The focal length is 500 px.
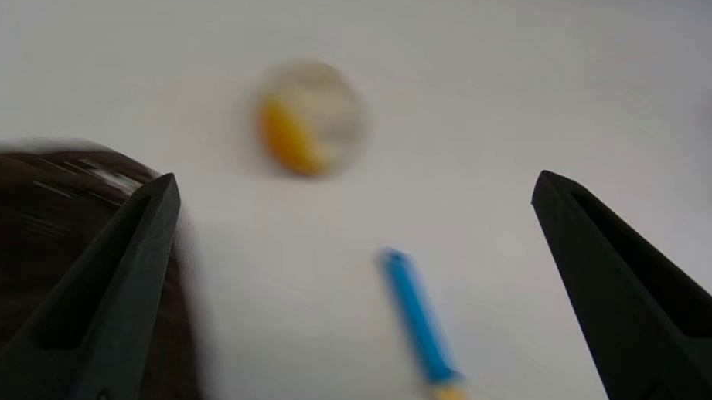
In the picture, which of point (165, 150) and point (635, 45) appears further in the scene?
point (635, 45)

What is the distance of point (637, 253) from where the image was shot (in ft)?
0.311

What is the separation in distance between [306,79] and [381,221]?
9.5 centimetres

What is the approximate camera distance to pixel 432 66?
339mm

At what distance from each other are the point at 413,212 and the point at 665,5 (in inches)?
11.39

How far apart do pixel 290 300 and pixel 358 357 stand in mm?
49

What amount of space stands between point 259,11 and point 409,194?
15.0 cm

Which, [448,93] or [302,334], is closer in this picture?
[302,334]

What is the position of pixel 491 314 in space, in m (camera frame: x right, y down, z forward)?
(0.080, 0.069, 0.301)

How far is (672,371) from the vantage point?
7.7 centimetres

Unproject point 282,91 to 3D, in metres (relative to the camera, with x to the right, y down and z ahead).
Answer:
(-0.043, -0.063, 0.288)

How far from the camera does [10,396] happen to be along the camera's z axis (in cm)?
6.2

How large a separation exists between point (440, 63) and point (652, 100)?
0.169 m

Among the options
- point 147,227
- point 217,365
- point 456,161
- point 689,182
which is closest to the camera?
point 147,227

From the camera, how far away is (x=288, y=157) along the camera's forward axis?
0.932 feet

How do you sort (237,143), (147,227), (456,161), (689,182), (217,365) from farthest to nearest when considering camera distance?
(689,182) > (456,161) > (237,143) > (217,365) > (147,227)

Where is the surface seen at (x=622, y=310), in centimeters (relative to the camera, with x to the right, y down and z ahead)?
(4.7, 2.0, 9.0)

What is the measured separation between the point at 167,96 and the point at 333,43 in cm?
11.1

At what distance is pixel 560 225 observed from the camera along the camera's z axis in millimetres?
113

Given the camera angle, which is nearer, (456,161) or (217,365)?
(217,365)

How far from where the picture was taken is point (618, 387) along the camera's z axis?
9.2cm

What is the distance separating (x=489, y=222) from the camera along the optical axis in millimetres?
318

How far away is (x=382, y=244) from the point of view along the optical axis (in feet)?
0.967
